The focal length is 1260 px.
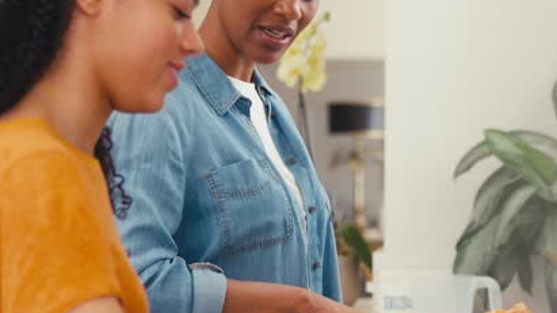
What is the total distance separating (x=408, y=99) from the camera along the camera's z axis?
366 cm

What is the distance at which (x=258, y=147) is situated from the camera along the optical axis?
1.78 meters

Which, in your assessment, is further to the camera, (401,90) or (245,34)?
(401,90)

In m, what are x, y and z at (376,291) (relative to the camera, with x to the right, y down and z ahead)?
(0.27, 0.37, 3.43)

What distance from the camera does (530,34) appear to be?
3.58m

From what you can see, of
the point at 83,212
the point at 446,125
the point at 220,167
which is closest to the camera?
the point at 83,212

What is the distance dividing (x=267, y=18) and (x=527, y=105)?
195cm

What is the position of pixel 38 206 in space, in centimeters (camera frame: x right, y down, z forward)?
(-17, 4, 91)

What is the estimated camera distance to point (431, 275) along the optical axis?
3.42 meters

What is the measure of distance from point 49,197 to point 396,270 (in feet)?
8.84

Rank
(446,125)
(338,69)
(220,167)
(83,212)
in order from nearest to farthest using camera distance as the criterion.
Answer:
(83,212) → (220,167) → (446,125) → (338,69)

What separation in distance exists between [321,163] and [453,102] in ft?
13.4

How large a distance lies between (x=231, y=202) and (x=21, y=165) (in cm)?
77

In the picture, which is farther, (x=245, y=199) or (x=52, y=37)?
(x=245, y=199)

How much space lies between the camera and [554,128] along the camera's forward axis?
3.56 meters

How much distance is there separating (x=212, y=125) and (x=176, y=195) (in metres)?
0.14

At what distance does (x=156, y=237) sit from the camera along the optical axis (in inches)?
62.1

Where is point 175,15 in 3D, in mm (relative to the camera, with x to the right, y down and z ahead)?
(-82, -112, 1012)

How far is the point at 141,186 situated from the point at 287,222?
0.26 metres

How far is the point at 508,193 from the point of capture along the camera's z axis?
11.0 ft

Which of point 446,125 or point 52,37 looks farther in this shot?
point 446,125

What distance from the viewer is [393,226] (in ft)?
12.0

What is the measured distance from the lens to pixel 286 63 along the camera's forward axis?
3885 mm
